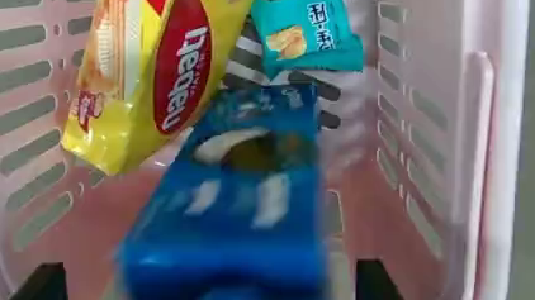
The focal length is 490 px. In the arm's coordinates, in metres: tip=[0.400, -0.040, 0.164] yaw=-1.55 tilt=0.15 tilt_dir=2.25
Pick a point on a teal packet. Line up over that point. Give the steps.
Teal packet: at (298, 8)
Where the gripper would land: (215, 263)
Offset right in the image ≈ 0.024 m
Offset up in the image ≈ 0.076 m
Image right, in the arm's axes = (cos(yaw), sin(yaw)) = (cos(-1.55), sin(-1.55)) = (0.021, -1.000)
Image up, in the arm's axes = (-sin(yaw), cos(yaw)) = (1.000, 0.021)
Move = offset right · image right + offset up · image up = 0.024 · (0.021, -1.000) + 0.076 · (1.000, 0.021) = (0.077, -0.022) m
New position = tip + move = (0.400, -0.040) + (0.077, -0.022) = (0.477, -0.062) m
Distance to move = √(0.077² + (-0.022)²) = 0.080 m
Lined up before the move (within 0.02 m)? 0.080 ≥ 0.02, so no
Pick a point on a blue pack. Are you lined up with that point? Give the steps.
Blue pack: at (222, 255)
Where the gripper would land: (215, 263)
Offset right in the image ≈ 0.005 m
Offset up in the image ≈ 0.014 m
Image right, in the arm's axes = (cos(yaw), sin(yaw)) = (cos(-1.55), sin(-1.55)) = (0.021, -1.000)
Image up, in the arm's axes = (-sin(yaw), cos(yaw)) = (1.000, 0.021)
Move = offset right · image right + offset up · image up = 0.005 · (0.021, -1.000) + 0.014 · (1.000, 0.021) = (0.014, -0.005) m
New position = tip + move = (0.400, -0.040) + (0.014, -0.005) = (0.414, -0.045) m
Distance to move = √(0.014² + (-0.005)²) = 0.015 m
Lined up (within 0.02 m)? 0.015 < 0.02, so yes
